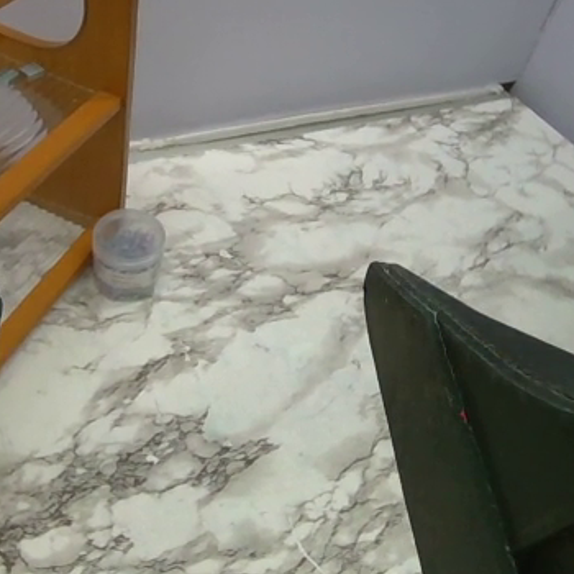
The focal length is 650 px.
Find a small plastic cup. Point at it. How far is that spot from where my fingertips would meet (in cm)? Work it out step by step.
Where the fingertips would meet: at (179, 279), depth ≈ 14.9 cm
Small plastic cup: at (127, 235), depth ≈ 52.0 cm
Forward = object depth - fingertip depth = 52.0 - 14.9 = 37.1 cm
Right of the fingertips ≈ -6.1 cm
Down from the fingertips ≈ 1.1 cm
Total distance = √(forward² + right² + down²) = √(37.1² + (-6.1)² + 1.1²) = 37.6 cm
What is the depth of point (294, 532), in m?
0.418
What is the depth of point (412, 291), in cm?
12.2
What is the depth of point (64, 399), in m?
0.465
